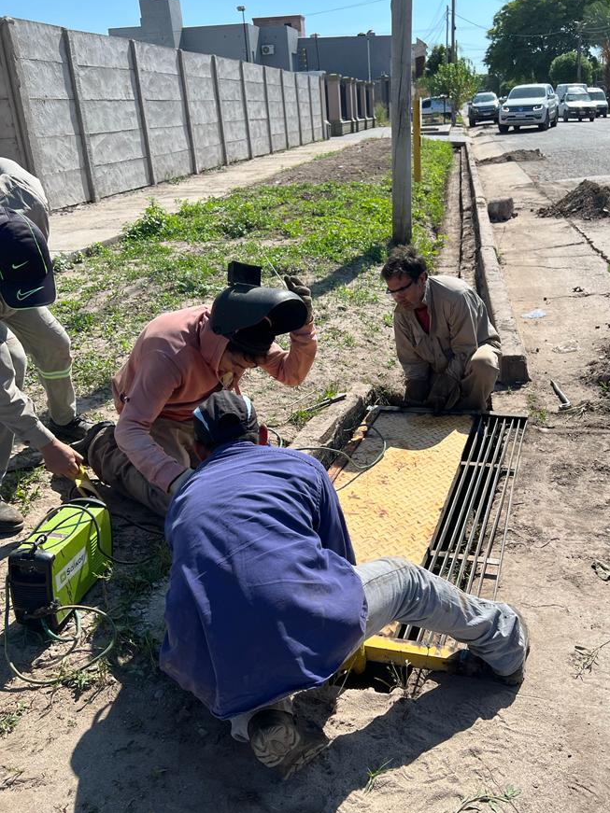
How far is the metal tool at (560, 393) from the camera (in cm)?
531.6
